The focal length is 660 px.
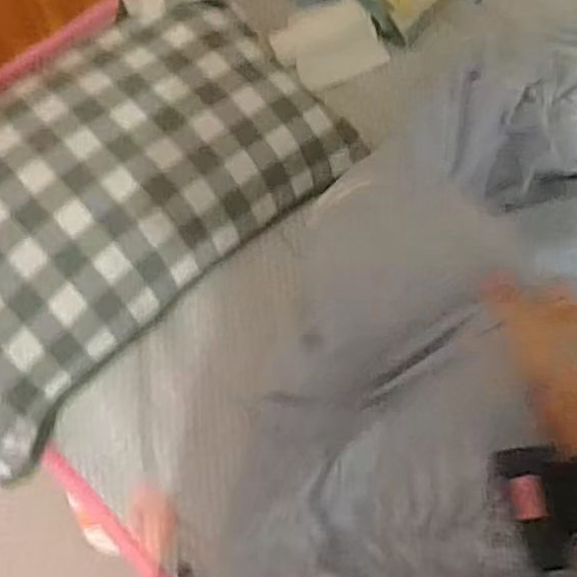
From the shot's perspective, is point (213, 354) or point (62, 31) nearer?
point (213, 354)

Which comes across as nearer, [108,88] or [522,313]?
[522,313]

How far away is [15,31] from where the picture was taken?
99.6 cm

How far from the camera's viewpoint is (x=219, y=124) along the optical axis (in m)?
0.911

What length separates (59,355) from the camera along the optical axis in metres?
0.866

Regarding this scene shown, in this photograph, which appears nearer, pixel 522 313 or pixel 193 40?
pixel 522 313

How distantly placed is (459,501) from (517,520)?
0.056 metres

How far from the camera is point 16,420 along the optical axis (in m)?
0.872

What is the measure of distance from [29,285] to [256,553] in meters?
0.419

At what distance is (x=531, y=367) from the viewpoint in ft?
1.596

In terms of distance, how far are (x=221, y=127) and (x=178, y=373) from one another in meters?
0.338

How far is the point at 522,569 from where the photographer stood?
1.521 feet

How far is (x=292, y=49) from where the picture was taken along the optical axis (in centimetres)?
107.5

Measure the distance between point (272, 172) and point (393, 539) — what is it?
0.533 metres

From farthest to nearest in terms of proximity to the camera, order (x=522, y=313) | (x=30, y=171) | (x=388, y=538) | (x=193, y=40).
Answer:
1. (x=193, y=40)
2. (x=30, y=171)
3. (x=388, y=538)
4. (x=522, y=313)

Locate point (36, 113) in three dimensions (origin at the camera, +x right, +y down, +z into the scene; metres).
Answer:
(-0.349, -0.244, 0.891)

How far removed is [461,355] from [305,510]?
239 millimetres

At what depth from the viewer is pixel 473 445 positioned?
500 mm

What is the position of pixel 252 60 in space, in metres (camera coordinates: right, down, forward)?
(-0.055, -0.347, 0.958)

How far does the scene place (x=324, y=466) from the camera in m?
0.676

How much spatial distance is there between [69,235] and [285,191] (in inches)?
12.08

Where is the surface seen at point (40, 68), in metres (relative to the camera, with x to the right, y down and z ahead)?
(-0.368, -0.328, 0.943)

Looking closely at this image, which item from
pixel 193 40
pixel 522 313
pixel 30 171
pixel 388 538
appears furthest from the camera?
pixel 193 40
